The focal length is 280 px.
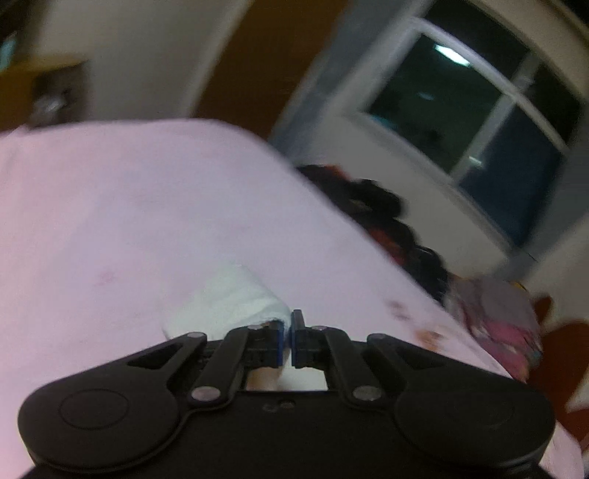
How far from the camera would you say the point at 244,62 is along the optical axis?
5.917 feet

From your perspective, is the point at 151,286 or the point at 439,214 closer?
the point at 151,286

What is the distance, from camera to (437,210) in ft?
5.58

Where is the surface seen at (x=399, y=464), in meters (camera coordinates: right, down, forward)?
(0.021, 0.040, 0.036)

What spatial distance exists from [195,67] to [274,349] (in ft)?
8.40

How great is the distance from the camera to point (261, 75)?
1798mm

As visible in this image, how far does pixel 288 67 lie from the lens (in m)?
1.70

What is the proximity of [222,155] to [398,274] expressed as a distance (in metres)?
0.37

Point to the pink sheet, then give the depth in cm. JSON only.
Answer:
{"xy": [110, 220], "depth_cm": 21.3}

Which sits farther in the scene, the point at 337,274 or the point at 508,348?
the point at 508,348

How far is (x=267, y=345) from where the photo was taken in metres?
0.10

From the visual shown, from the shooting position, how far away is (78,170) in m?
0.22

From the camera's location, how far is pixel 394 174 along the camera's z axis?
1.74m

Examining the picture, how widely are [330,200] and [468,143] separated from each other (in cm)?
129.3

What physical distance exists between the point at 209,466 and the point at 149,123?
1.507ft

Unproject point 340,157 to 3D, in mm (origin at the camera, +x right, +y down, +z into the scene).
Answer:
(364, -650, 1820)

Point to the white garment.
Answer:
(228, 299)

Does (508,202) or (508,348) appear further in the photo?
(508,202)

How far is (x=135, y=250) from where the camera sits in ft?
0.70
